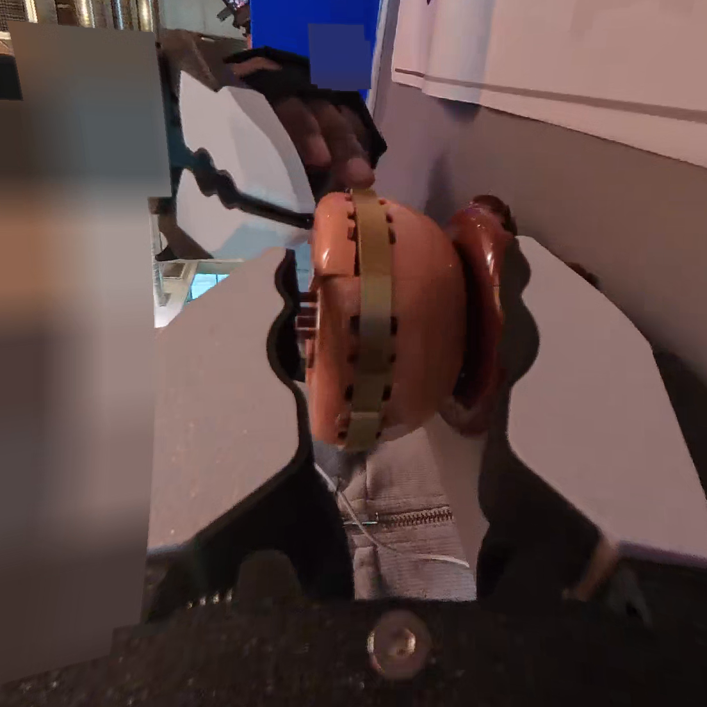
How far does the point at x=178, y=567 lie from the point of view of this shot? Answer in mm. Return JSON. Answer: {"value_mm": 67}
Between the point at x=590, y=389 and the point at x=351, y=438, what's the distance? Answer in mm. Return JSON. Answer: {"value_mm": 79}
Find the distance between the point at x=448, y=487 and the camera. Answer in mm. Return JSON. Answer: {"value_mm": 264}
